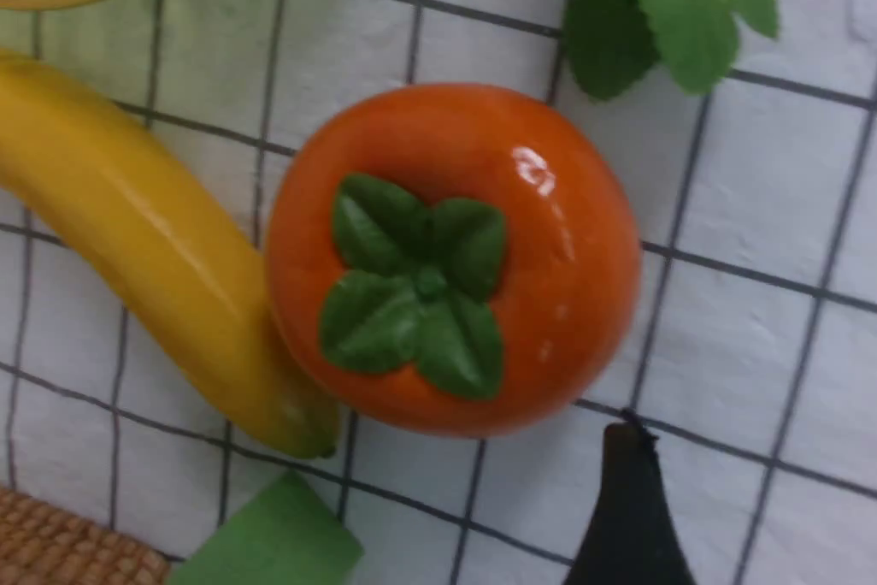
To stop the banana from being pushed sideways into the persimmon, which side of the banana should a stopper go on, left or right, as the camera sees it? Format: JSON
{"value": "right"}
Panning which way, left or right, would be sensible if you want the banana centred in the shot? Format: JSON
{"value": "left"}
